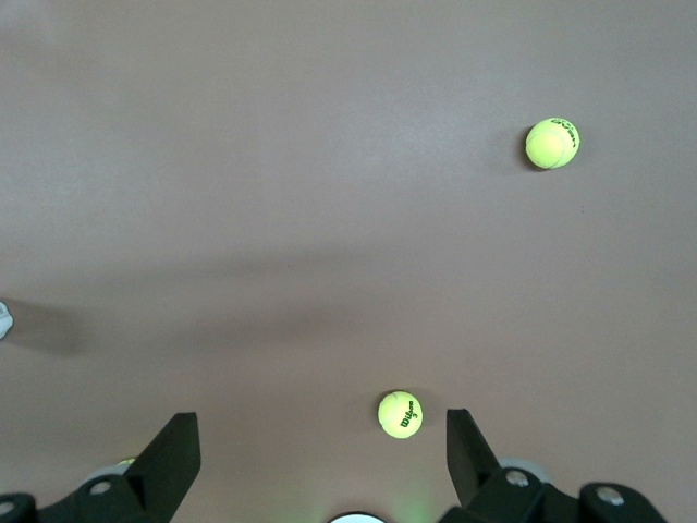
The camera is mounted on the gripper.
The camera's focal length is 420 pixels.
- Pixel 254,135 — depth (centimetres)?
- 62.0 centimetres
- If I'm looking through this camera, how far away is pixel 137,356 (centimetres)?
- 69.4 centimetres
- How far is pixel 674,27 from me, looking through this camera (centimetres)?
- 57.2 centimetres
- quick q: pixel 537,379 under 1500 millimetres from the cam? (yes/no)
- yes
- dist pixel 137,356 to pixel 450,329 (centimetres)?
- 51.4 centimetres
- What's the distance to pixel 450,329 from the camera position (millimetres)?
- 666 millimetres
